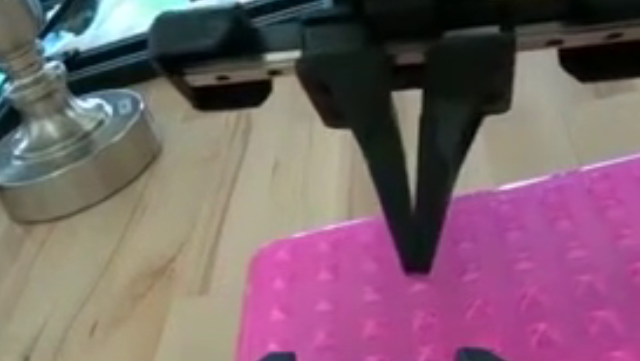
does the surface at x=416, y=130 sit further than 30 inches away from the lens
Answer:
No
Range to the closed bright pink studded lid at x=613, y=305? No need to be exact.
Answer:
Roughly 9 inches
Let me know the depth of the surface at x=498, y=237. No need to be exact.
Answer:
Roughly 10 inches
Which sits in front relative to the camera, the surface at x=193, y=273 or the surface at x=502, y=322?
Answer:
The surface at x=502, y=322
